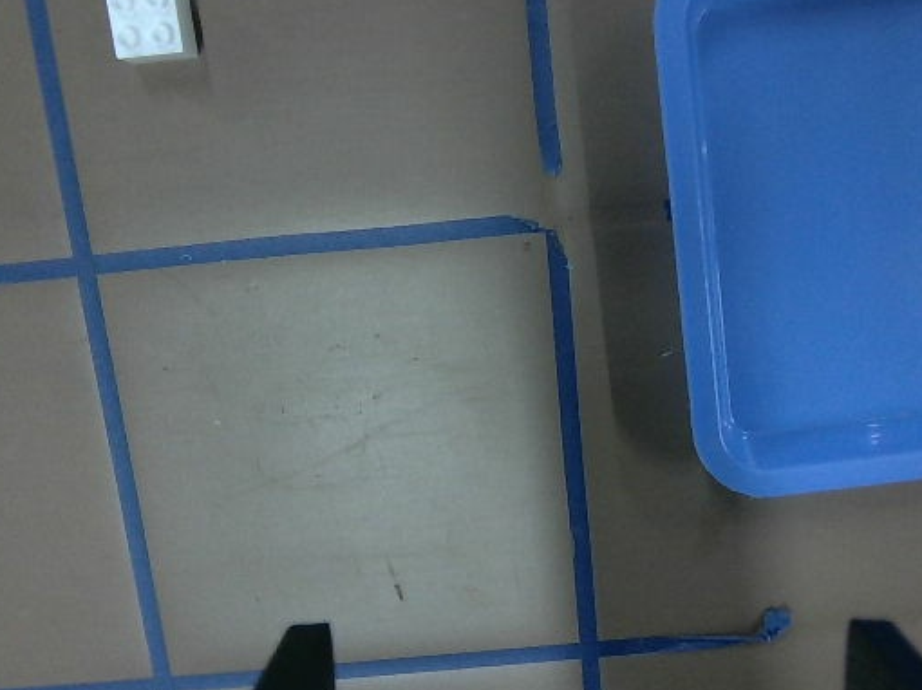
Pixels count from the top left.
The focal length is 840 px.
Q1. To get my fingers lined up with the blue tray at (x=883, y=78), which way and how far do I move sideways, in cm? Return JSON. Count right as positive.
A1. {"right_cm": 15.8}

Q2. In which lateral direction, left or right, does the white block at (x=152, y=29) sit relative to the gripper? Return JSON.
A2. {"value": "left"}

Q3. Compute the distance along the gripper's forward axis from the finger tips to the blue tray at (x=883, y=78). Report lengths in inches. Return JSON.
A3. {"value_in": 10.5}

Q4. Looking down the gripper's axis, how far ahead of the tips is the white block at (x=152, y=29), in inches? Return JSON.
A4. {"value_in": 9.7}

